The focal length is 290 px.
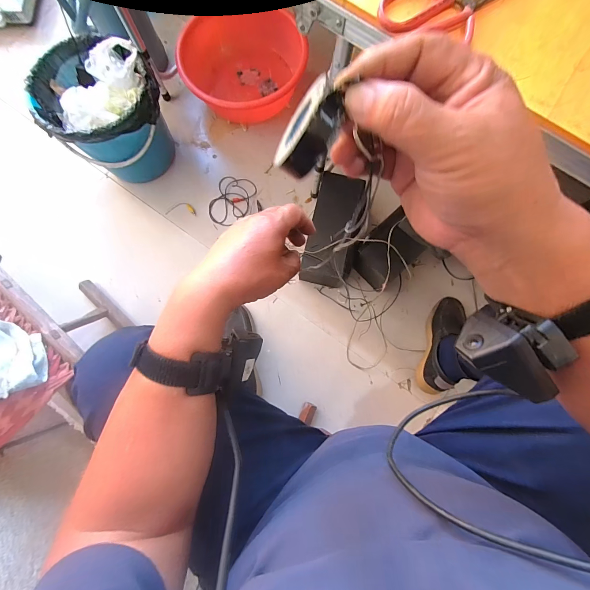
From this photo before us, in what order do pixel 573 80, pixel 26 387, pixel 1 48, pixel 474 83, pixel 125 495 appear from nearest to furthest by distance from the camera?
1. pixel 474 83
2. pixel 125 495
3. pixel 573 80
4. pixel 26 387
5. pixel 1 48

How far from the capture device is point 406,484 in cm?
22.2

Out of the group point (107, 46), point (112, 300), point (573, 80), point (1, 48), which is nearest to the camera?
point (573, 80)

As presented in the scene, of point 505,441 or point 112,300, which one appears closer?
point 505,441

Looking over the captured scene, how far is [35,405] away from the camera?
1.638 feet

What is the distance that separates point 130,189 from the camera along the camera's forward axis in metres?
0.840

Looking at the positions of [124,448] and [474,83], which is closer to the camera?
[474,83]

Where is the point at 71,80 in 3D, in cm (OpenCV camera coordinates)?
(-54.7, -52.6, 70.5)

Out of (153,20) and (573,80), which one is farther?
(153,20)

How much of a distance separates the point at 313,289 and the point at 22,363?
630 millimetres

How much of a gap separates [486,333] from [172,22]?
125.9 cm

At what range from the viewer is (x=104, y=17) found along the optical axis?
0.762 m

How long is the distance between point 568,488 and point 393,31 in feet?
1.783

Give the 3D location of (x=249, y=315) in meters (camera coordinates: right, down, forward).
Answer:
(-0.128, 0.056, 0.803)

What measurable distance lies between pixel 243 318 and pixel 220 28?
89.0 centimetres

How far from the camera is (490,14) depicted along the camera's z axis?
0.343 metres

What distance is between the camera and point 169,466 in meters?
0.226

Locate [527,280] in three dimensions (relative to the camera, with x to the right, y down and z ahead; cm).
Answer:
(13.7, -0.9, 16.9)

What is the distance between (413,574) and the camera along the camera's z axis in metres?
0.159

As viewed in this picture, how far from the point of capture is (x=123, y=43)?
601 millimetres

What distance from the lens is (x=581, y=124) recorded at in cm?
32.8

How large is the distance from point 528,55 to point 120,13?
83.6cm

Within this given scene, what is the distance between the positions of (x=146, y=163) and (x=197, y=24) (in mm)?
465
